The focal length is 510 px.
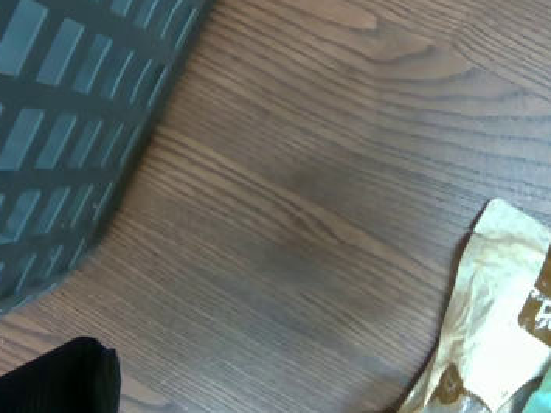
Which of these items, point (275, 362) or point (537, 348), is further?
point (275, 362)

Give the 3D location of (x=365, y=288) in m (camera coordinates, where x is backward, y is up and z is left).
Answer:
(-0.319, -0.052, -0.058)

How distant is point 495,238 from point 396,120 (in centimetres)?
9.5

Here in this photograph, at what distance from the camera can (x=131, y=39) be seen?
0.249 m

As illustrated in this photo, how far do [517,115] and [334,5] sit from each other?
13.5 centimetres

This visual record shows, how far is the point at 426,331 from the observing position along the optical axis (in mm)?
311

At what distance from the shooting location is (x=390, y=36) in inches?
12.09

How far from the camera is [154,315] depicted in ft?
1.161

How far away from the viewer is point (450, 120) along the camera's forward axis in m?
0.301

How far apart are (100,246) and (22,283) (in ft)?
0.290

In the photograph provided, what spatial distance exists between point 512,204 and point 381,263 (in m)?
0.090

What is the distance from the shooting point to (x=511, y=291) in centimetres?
27.2

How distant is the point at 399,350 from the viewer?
316 mm

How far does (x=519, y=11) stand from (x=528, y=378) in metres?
0.218

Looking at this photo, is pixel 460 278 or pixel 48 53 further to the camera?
pixel 460 278

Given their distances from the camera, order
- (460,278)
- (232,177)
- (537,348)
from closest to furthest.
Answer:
(537,348) < (460,278) < (232,177)

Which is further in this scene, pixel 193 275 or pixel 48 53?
pixel 193 275

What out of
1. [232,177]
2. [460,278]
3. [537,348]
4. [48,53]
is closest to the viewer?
[48,53]

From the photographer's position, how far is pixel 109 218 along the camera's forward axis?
35.5 centimetres

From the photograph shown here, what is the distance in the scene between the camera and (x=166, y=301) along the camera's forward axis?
35.1 centimetres

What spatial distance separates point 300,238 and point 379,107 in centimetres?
9.7

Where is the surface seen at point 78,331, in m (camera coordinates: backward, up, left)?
(-0.368, -0.085, 0.132)

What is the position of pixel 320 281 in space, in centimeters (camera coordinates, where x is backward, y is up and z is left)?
(-32.6, -4.8, -3.0)
